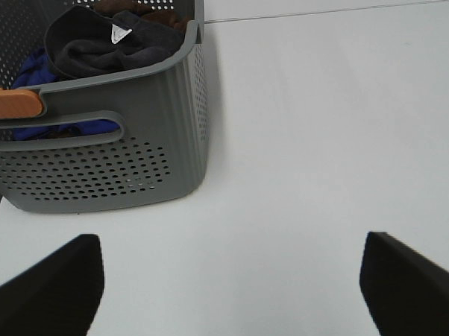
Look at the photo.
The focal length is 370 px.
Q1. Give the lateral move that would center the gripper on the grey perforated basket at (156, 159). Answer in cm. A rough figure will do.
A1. Approximately 7cm left.

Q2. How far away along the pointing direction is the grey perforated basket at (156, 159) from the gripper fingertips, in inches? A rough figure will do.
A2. Something like 10in.

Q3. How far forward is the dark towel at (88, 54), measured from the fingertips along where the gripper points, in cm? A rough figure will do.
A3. About 37cm.

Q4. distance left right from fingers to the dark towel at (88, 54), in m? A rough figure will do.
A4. My estimate is 0.17m left.

